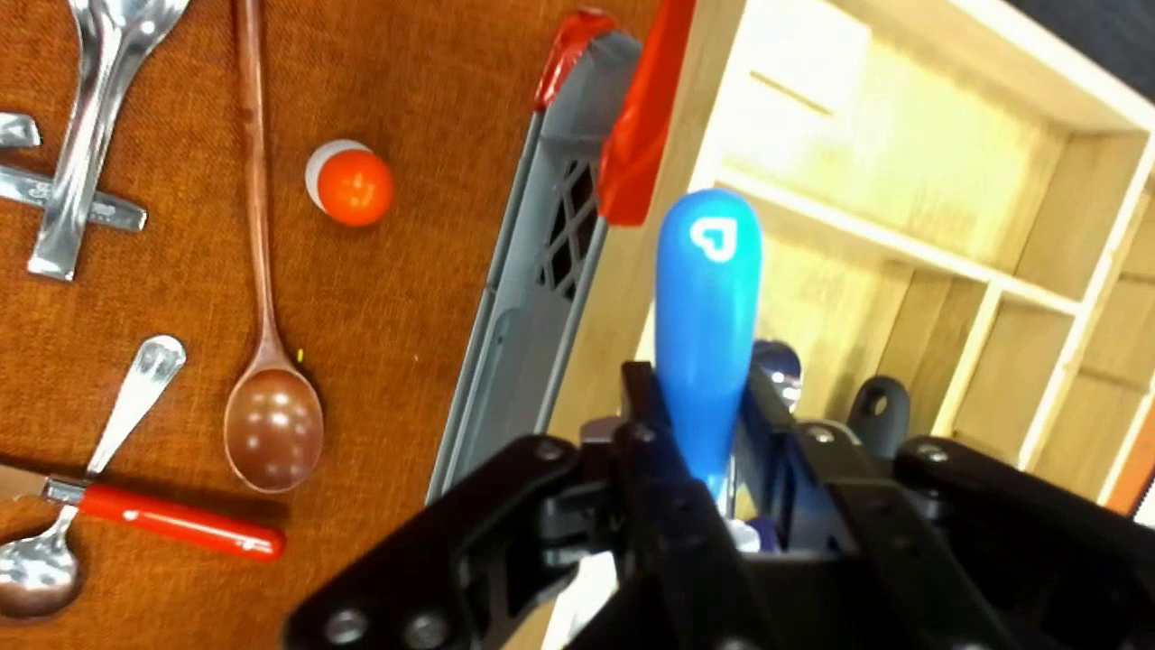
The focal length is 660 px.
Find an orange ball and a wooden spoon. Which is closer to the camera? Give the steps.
Orange ball: at (356, 186), depth ≈ 26.7 cm
Wooden spoon: at (272, 428), depth ≈ 31.5 cm
Depths: 26.7 < 31.5
Closer to the camera: orange ball
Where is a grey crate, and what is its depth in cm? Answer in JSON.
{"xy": [541, 289], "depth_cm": 31.3}
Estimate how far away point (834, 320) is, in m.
0.292
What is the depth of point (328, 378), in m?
0.333
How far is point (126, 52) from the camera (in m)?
0.265
